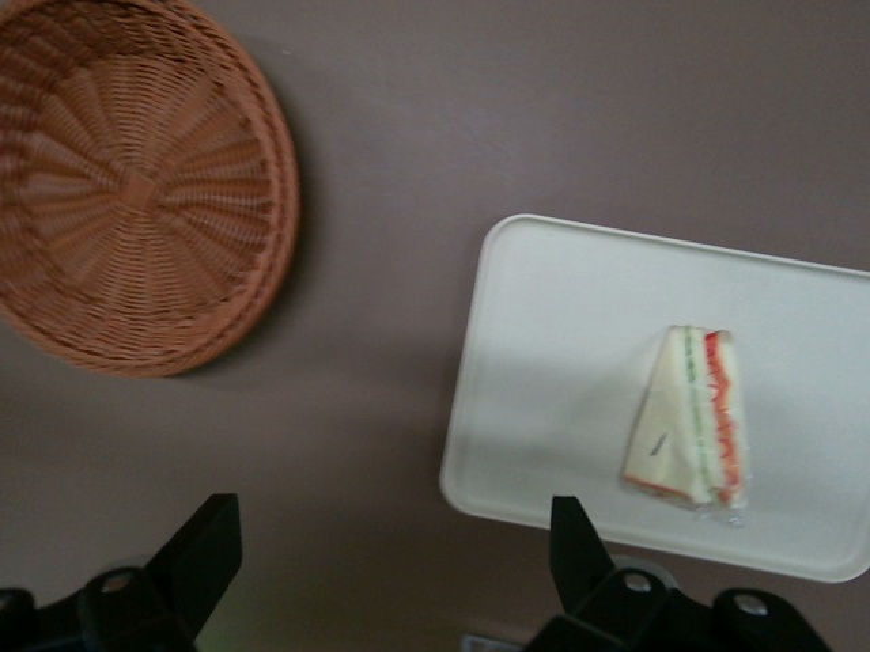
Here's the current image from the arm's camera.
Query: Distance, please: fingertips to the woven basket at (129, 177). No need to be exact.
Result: Roughly 41 centimeters
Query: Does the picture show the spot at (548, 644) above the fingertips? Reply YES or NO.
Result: NO
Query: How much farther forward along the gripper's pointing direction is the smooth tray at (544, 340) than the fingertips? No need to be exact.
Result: Roughly 28 centimeters
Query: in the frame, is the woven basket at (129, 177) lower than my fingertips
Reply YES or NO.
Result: NO
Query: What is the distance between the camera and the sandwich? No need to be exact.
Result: Roughly 37 centimeters
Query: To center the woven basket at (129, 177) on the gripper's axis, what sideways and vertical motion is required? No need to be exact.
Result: Left: 24 centimeters; up: 13 centimeters
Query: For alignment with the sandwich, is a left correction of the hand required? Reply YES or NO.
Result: NO
